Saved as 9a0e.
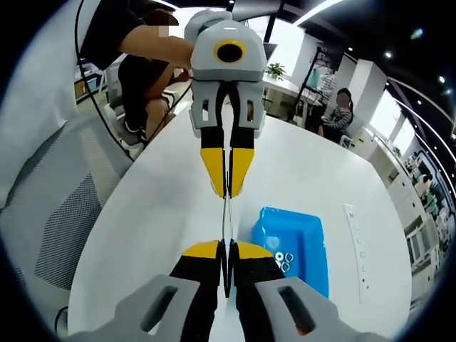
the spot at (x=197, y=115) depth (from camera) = 140 millimeters
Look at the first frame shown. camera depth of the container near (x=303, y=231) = 249 millimeters
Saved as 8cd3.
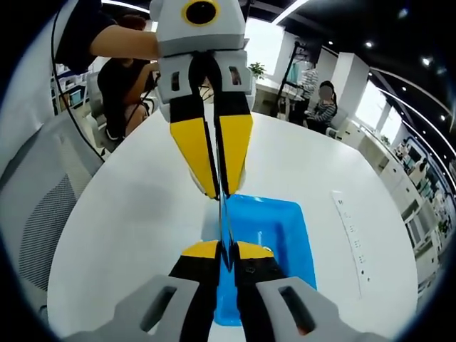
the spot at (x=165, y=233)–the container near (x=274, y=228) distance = 172 millimeters
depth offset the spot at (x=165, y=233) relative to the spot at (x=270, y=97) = -2102 millimeters
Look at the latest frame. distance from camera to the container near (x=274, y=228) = 232 millimeters
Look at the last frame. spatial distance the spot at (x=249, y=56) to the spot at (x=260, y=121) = 3840 millimeters
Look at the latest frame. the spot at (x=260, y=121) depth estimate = 573 millimeters
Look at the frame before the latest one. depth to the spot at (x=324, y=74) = 1157 millimeters
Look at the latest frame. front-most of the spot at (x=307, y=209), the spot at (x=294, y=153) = the spot at (x=307, y=209)
